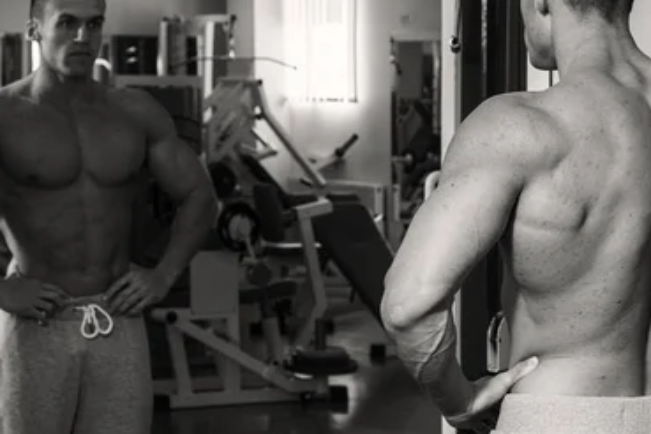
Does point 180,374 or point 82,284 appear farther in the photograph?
point 180,374

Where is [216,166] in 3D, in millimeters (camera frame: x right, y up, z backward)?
(-535, 246, -7711)

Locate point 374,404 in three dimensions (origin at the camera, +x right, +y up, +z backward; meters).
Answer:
(0.21, -0.81, -6.74)

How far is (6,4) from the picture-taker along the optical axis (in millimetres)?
14423

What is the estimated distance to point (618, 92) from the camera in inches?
75.1

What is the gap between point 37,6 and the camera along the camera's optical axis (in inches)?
127

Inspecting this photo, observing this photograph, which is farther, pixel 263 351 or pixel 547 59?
pixel 263 351

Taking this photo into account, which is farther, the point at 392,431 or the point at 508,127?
the point at 392,431

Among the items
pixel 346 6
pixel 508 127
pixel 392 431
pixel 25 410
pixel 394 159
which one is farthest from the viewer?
pixel 346 6

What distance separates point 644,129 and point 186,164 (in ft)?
5.66

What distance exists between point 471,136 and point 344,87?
11.9 m

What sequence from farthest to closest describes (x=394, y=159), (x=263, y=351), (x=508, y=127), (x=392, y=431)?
1. (x=394, y=159)
2. (x=263, y=351)
3. (x=392, y=431)
4. (x=508, y=127)

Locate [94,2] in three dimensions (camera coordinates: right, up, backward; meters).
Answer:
(-0.47, 0.44, -3.20)

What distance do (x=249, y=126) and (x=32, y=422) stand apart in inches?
207

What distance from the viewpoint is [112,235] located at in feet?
10.9

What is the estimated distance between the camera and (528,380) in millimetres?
1945

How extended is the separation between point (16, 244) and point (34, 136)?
0.23m

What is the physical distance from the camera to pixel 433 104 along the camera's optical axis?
38.3 ft

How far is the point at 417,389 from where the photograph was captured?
23.4ft

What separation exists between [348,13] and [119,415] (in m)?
10.4

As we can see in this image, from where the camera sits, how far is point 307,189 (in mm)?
13076

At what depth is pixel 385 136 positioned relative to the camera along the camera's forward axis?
13.1 m

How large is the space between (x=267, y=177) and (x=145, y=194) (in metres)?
1.22
